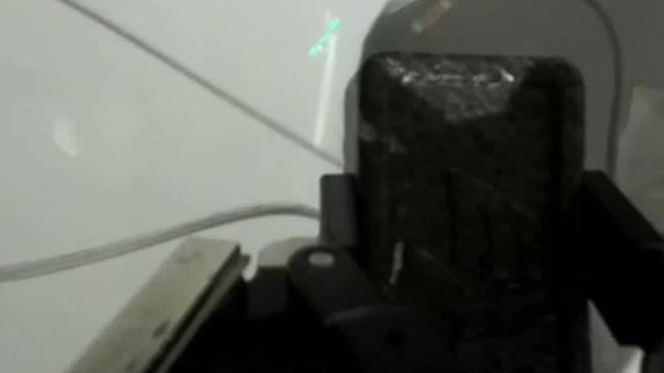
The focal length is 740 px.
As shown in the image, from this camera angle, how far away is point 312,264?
0.122 meters

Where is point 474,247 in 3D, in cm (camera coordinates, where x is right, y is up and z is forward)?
(2.9, -1.2, 15.0)

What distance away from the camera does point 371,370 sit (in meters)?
0.091

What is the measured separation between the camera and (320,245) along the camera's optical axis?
12.7 cm

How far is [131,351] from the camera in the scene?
0.324ft

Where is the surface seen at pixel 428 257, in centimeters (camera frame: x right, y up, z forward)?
(1.9, -1.4, 15.0)

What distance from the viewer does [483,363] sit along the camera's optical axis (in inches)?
5.91

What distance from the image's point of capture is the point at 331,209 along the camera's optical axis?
144 mm

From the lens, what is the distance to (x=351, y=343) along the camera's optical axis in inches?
3.76

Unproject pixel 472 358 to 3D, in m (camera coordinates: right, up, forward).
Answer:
(0.028, -0.034, 0.151)

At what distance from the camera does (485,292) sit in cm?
15.0

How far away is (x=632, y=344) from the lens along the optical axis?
0.455 feet
